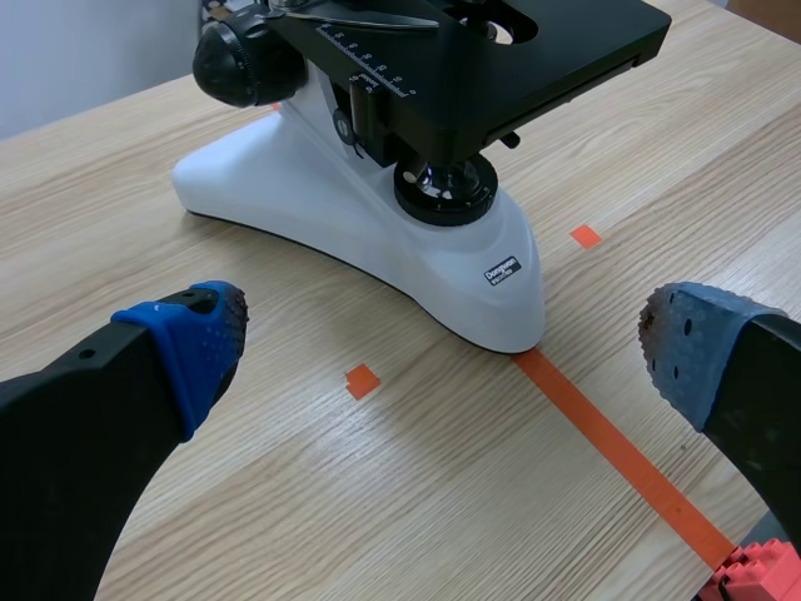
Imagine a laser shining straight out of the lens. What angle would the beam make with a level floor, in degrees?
56
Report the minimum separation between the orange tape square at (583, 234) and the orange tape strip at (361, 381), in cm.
19.7
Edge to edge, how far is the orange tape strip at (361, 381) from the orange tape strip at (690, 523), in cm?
9.1
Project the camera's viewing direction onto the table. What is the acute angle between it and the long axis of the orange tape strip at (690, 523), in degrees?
37
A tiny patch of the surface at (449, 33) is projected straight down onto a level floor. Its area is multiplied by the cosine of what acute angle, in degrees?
1
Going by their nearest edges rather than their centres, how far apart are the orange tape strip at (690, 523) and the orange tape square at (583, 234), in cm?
10.8
